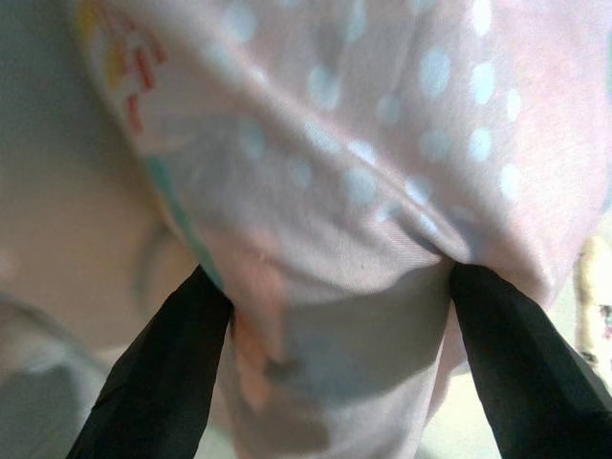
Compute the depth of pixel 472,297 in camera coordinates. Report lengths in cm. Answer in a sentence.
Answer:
From the lens, pixel 472,297 is about 9 centimetres away.
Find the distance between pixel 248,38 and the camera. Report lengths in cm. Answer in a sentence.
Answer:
Pixel 248,38 lies at roughly 6 centimetres from the camera.
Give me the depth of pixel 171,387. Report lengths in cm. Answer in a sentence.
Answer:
From where the picture was taken, pixel 171,387 is about 7 centimetres away.
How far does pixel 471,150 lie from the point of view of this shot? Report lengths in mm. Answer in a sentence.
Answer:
The z-distance from the camera to pixel 471,150 is 73 millimetres.
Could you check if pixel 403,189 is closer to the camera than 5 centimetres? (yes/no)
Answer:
no
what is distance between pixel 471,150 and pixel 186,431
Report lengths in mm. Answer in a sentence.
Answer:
The segment joining pixel 471,150 and pixel 186,431 has a length of 74 millimetres.
